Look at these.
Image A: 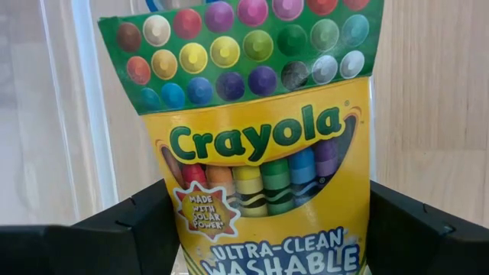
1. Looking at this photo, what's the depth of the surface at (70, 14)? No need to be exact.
159 millimetres
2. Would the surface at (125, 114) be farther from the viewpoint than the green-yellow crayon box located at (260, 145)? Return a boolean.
true
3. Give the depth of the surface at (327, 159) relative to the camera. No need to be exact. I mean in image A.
69 millimetres
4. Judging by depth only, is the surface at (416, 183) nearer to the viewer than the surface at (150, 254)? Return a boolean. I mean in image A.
false
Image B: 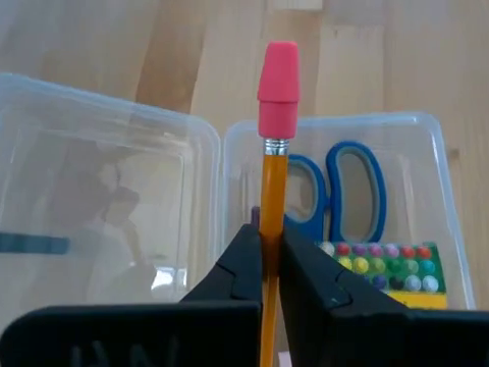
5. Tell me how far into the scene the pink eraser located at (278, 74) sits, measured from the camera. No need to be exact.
87 millimetres
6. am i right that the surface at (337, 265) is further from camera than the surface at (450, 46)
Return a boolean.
false
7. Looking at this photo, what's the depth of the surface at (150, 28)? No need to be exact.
295 millimetres
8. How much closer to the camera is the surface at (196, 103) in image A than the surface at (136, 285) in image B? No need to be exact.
158 millimetres
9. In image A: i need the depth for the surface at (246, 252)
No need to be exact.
74 millimetres
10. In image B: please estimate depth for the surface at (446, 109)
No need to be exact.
231 millimetres
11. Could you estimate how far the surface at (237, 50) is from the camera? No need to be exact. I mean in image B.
272 millimetres
